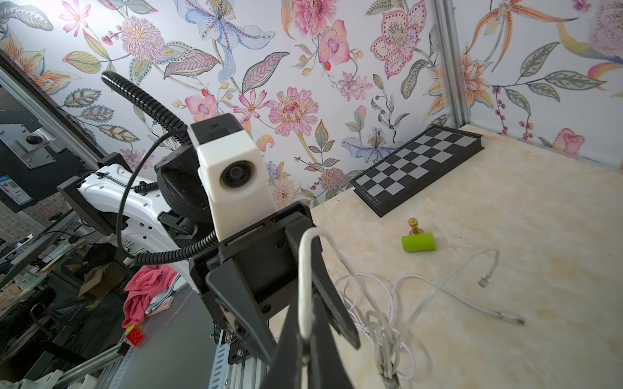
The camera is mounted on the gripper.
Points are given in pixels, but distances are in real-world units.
The straight-line distance between the spot at pixel (438, 326) and the spot at pixel (551, 264) is 18.7 cm.
The straight-line distance between the spot at pixel (213, 352) and the spot at pixel (544, 72) is 90.9 cm.
The straight-line distance between the spot at pixel (334, 113) and the spot at pixel (499, 24) is 40.8 cm.
From the lens, the spot at pixel (544, 72) is about 43.2 cm away.
